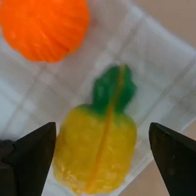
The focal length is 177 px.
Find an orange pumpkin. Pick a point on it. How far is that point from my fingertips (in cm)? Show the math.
Where the fingertips would meet: pixel (104, 130), depth: about 11.0 cm
Orange pumpkin: pixel (42, 27), depth: about 8.7 cm
Ahead = object depth - fingertip depth = 8.7 - 11.0 = -2.3 cm
Right of the fingertips: about -3.2 cm
Down from the fingertips: about -5.5 cm
Straight-line distance = sqrt(ahead^2 + right^2 + down^2) = sqrt((-2.3)^2 + (-3.2)^2 + (-5.5)^2) = 6.8 cm
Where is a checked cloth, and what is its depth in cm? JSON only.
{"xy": [167, 71], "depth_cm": 11.2}
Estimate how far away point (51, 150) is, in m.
0.095
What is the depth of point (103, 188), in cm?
9.9
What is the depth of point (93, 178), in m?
0.096
